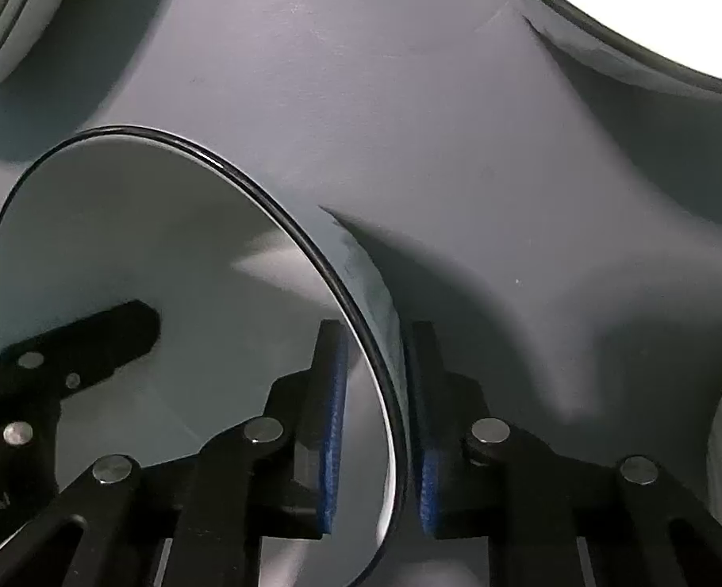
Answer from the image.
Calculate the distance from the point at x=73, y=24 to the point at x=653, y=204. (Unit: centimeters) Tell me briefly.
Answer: Straight-line distance, the point at x=73, y=24 to the point at x=653, y=204: 23.1 centimeters.
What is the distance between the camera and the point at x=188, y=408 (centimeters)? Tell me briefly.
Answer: The distance from the camera to the point at x=188, y=408 is 16.1 centimeters.
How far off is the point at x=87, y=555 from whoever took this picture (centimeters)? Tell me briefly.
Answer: The point at x=87, y=555 is at a depth of 5.2 centimeters.
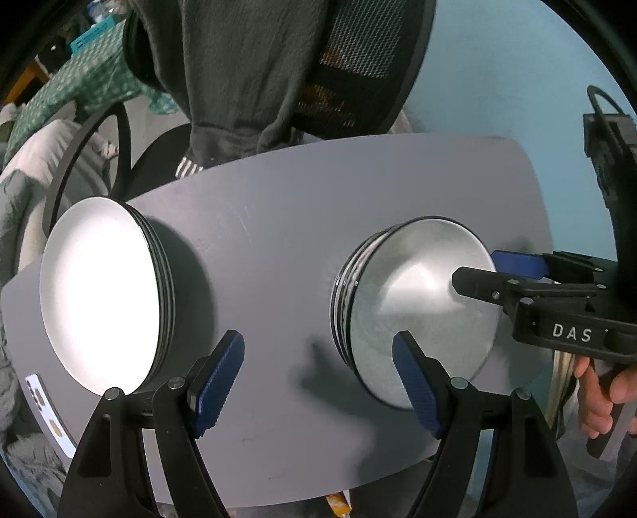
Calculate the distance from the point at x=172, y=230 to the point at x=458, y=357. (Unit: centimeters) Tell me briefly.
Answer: Straight-line distance, the point at x=172, y=230 to the point at x=458, y=357: 24.5 centimeters.
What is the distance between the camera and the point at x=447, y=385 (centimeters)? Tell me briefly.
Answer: The distance from the camera to the point at x=447, y=385 is 6.7 centimeters.
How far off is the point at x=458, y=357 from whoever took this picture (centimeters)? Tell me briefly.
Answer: The point at x=458, y=357 is at a depth of 13.8 centimeters.
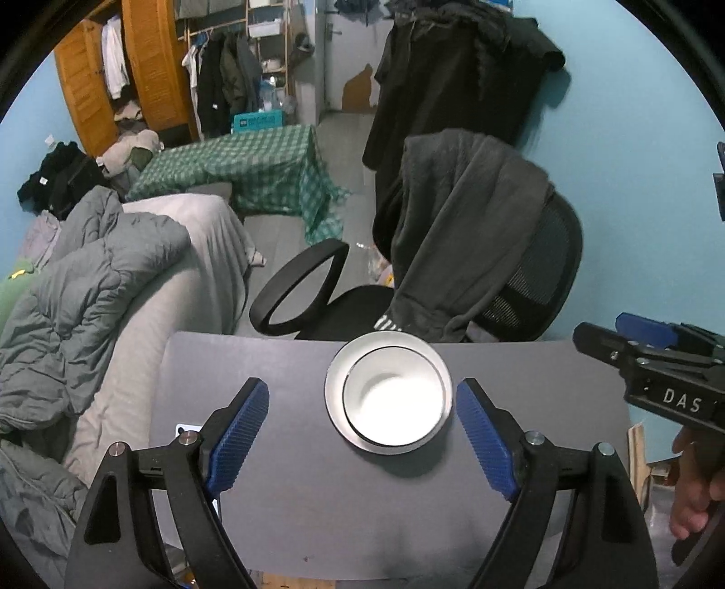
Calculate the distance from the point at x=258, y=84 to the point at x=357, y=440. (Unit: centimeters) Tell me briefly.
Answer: Straight-line distance, the point at x=258, y=84 to the point at x=357, y=440: 192.7 centimeters.
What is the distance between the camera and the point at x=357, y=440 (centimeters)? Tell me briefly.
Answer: The distance from the camera to the point at x=357, y=440 is 30.6 centimeters.
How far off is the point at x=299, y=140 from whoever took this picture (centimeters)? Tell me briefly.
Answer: The point at x=299, y=140 is at a depth of 128.0 centimeters.
